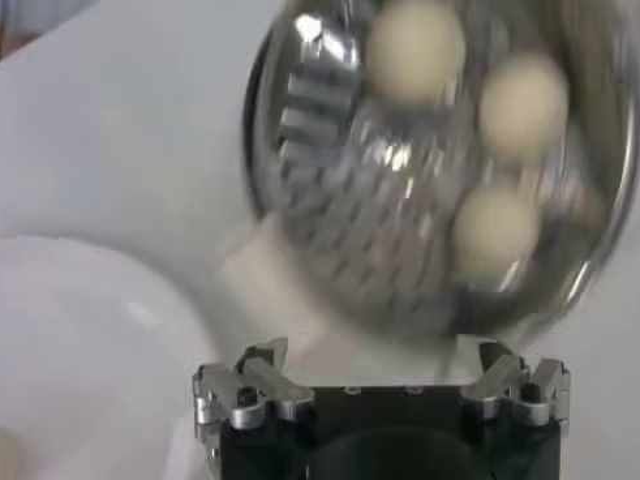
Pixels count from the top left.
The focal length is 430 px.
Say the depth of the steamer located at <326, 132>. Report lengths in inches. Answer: Approximately 13 in.
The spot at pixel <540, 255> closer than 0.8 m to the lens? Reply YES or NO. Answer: YES.
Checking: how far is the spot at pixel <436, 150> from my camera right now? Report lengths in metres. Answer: Approximately 0.35 m.
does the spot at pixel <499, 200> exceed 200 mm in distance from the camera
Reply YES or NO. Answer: YES.
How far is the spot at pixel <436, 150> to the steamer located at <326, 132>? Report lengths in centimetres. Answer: Approximately 9 cm.
